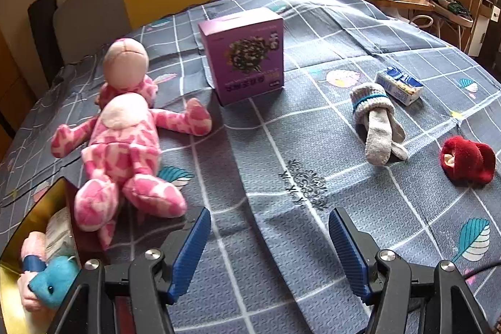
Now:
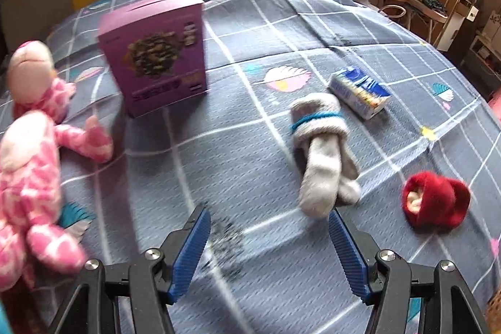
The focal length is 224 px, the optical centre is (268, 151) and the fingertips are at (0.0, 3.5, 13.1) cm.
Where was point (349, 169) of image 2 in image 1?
[397, 133]
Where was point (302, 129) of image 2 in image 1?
[361, 106]
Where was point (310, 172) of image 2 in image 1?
[371, 132]
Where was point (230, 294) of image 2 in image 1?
[320, 219]
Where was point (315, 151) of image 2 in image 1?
[373, 119]
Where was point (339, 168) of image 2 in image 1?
[390, 131]
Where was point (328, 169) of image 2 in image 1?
[383, 130]
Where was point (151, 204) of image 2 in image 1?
[250, 160]
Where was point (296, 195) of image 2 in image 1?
[361, 155]
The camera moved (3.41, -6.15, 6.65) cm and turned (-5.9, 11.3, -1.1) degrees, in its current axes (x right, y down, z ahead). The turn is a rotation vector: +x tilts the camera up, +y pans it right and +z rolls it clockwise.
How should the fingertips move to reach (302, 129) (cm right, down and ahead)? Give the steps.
In image 1: (361, 106)
Lens distortion: too large to triangulate
Depth: about 20.0 cm
Right of the camera = (x - centre x) * depth / focal length = (302 - 268) * 20.0 / 224 = 3.0 cm
Down from the camera = (y - centre y) * depth / focal length = (129 - 151) * 20.0 / 224 = -2.0 cm
Offset = (right, down, depth) - fingertips = (3.0, -2.0, 20.0) - (0.0, 3.5, 13.1) = (3.0, -5.5, 6.9) cm
Between the fingers? no
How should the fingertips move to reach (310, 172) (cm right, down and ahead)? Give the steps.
In image 1: (371, 132)
Lens distortion: small
Corrected for the turn = (371, 132) rotated by (5.9, -11.3, 1.1) degrees = (323, 112)
Shift in y = 112 - 172 = -60 px
Pixels from centre = 112 - 151 = -39 px
Depth = (focal length * move down - pixels from centre * move ahead) / shift = (224 * (-6.15) - (-39) * 6.65) / (-60) = (-1377.6 - (-259.35)) / (-60) = -1118.25 / (-60) = 18.6 cm
Right of the camera = (x - centre x) * depth / focal length = (310 - 268) * 18.6 / 224 = 3.5 cm
Down from the camera = (y - centre y) * depth / focal length = (172 - 151) * 18.6 / 224 = 1.7 cm
Offset = (right, down, depth) - fingertips = (3.5, 1.7, 18.6) - (0.0, 3.5, 13.1) = (3.5, -1.8, 5.5) cm
Between the fingers? no
